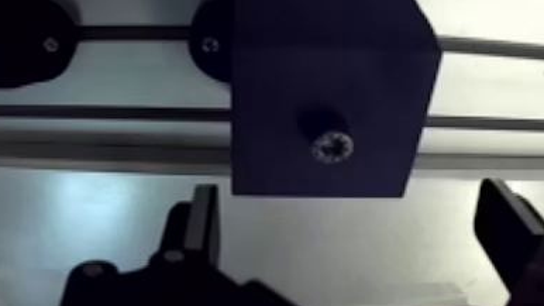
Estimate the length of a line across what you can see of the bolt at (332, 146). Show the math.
True size ≈ 1.5 cm
Endpoints: (312, 146), (353, 146)
Apparent size = 353 - 312 = 41 px
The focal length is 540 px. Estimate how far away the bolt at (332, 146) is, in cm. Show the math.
Distance from the camera = focal length * true size / apparent size = 540 * 1.5 / 41 = 19.8 cm
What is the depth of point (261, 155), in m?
0.212
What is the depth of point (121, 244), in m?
0.345
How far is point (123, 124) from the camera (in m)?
0.295
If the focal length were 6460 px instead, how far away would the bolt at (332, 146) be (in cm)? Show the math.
Distance from the camera = focal length * true size / apparent size = 6460 * 1.5 / 41 = 236.3 cm
